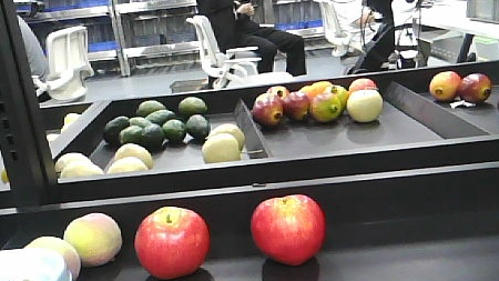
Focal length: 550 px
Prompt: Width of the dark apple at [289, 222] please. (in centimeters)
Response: 9.6 cm.

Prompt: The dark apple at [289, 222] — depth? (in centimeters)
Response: 68.8 cm.

